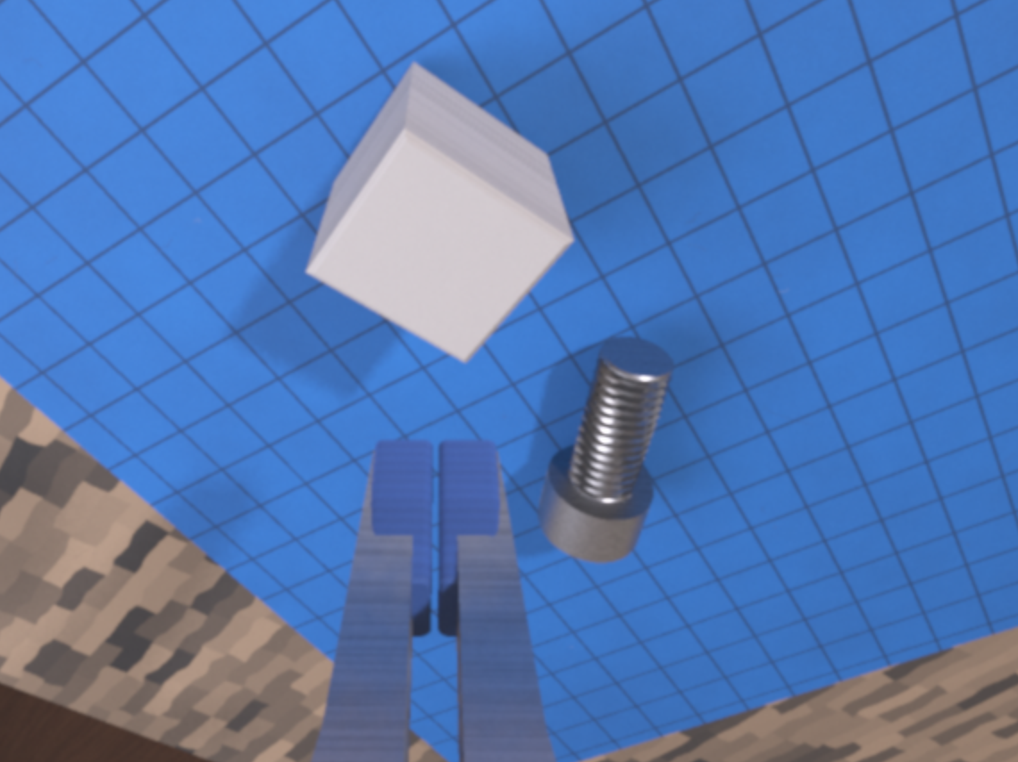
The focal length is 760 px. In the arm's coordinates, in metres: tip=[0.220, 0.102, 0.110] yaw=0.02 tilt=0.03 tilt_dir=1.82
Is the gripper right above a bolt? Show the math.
Bolt: at (608, 455)
Spot straight below the gripper: (437, 313)
Gap right in the image ≈ 0.047 m
Gap up in the image ≈ -0.062 m
Image right, in the arm's axes = (cos(yaw), sin(yaw)) = (cos(0.02), sin(0.02)) = (1.000, 0.020)
Image up, in the arm's axes = (-sin(yaw), cos(yaw)) = (-0.020, 1.000)
Move = gap right × image right + gap up × image up = 0.047 × (1.000, 0.020) + (-0.062) × (-0.020, 1.000) = (0.048, -0.061) m
Target = tip + move = (0.220, 0.102) + (0.048, -0.061) = (0.268, 0.041) m
Length of the move = √(0.048² + (-0.061)²) = 0.078 m
Lined up (within 0.02 m)? 0.078 ≥ 0.02, so no
